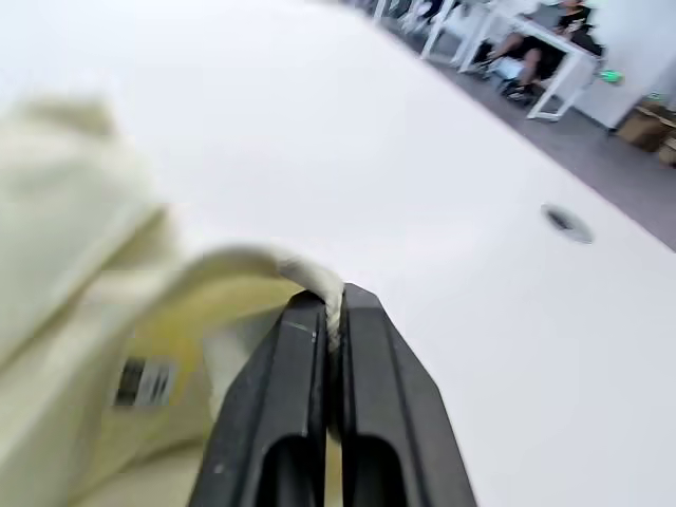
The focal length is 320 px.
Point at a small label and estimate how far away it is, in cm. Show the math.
Position in the image: (146, 382)
Edges: (143, 406), (148, 359)
Size in pixels = √((148 - 143)² + (406 - 359)²) = 47 px
True size ≈ 1.7 cm
Depth = focal length · true size / size in pixels = 320 · 1.7 / 47 = 11.6 cm
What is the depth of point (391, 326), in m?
0.072
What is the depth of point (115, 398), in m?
0.117
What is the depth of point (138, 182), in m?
0.182
